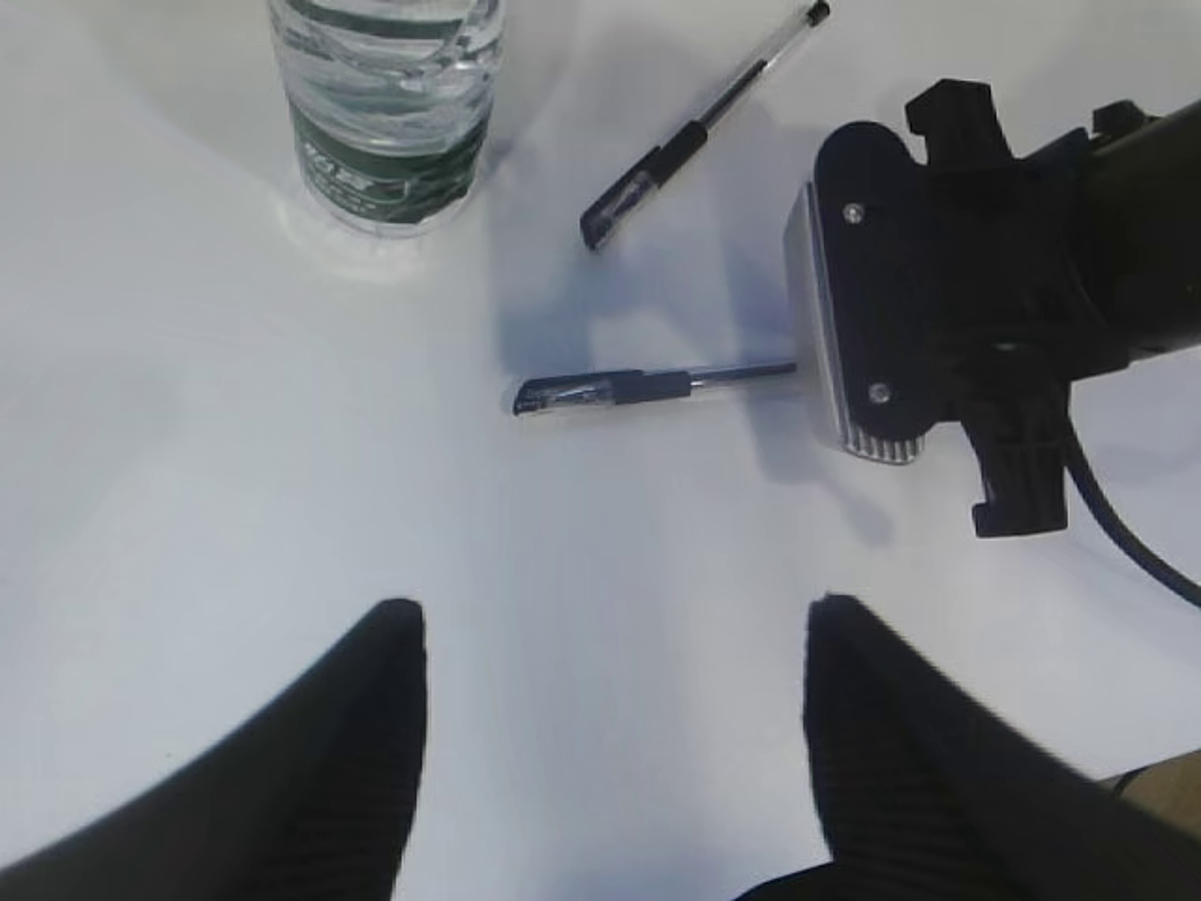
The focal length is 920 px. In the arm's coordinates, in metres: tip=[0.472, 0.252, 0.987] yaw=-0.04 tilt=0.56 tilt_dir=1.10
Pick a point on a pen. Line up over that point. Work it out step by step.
Pen: pixel (665, 160)
Where the gripper would land: (455, 589)
Error right in the picture ≈ 0.076 m
Error up in the picture ≈ 0.165 m
Picture right, in the arm's axes = (cos(yaw), sin(yaw)) = (cos(-0.04), sin(-0.04)) = (0.999, -0.040)
Picture up, in the arm's axes = (-sin(yaw), cos(yaw)) = (0.040, 0.999)
Move = error right × picture right + error up × picture up = 0.076 × (0.999, -0.040) + 0.165 × (0.040, 0.999) = (0.083, 0.162) m
New position = tip + move = (0.472, 0.252) + (0.083, 0.162) = (0.555, 0.414) m
Distance to move = √(0.083² + 0.162²) = 0.182 m
Lined up already (within 0.02 m)? 0.182 ≥ 0.02, so no
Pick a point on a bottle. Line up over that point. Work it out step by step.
Bottle: pixel (389, 79)
Where the gripper would land: (455, 589)
Error right in the picture ≈ -0.030 m
Error up in the picture ≈ 0.131 m
Picture right, in the arm's axes = (cos(yaw), sin(yaw)) = (cos(-0.04), sin(-0.04)) = (0.999, -0.040)
Picture up, in the arm's axes = (-sin(yaw), cos(yaw)) = (0.040, 0.999)
Move = error right × picture right + error up × picture up = -0.030 × (0.999, -0.040) + 0.131 × (0.040, 0.999) = (-0.025, 0.132) m
New position = tip + move = (0.472, 0.252) + (-0.025, 0.132) = (0.447, 0.384) m
Distance to move = √((-0.025)² + 0.132²) = 0.134 m
Lined up already (within 0.02 m)? 0.134 ≥ 0.02, so no
